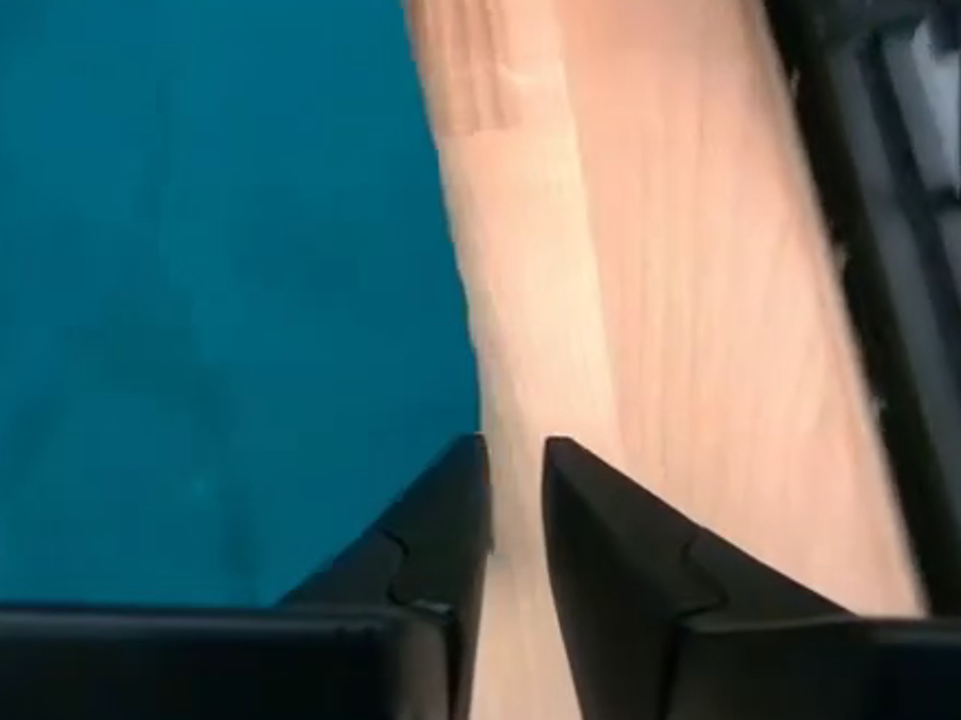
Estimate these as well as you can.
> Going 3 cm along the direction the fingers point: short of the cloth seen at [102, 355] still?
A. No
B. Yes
B. Yes
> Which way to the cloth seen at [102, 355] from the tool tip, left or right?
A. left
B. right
A. left
